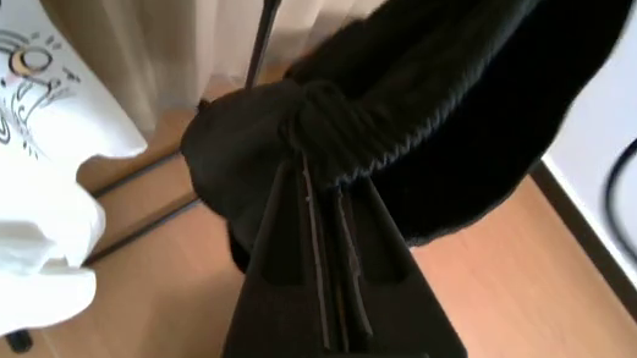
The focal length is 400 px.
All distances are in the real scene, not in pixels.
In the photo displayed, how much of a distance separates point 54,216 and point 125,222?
0.651 m

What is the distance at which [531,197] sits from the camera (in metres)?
1.570

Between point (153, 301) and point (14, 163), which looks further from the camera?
point (153, 301)

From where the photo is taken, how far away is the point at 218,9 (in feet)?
3.204

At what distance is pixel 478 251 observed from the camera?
1.438m

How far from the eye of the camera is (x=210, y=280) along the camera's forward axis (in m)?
1.155

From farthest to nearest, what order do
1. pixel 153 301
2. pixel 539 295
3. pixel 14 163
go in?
pixel 539 295, pixel 153 301, pixel 14 163

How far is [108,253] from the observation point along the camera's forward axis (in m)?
1.086

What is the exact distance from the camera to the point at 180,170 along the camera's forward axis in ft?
3.985

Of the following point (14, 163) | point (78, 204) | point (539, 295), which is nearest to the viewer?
point (14, 163)

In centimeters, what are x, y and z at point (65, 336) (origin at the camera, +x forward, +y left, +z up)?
(100.9, 67.4, -42.0)

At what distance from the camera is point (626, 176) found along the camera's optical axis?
1.313m

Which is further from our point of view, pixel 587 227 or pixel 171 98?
pixel 587 227

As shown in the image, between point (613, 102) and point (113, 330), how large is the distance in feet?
5.149

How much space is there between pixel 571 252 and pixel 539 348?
0.389 m

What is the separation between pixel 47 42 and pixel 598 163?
153.3 centimetres

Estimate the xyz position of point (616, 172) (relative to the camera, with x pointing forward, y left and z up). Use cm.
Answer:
(133.2, -93.9, 1.9)

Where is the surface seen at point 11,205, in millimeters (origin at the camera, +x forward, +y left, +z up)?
(397, 325, -28)

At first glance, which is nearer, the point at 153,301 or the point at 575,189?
the point at 153,301

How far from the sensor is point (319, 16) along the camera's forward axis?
1.344 m

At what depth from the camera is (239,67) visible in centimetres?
125.3

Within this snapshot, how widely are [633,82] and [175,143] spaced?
133.2 centimetres

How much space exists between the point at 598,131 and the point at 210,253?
1256 millimetres
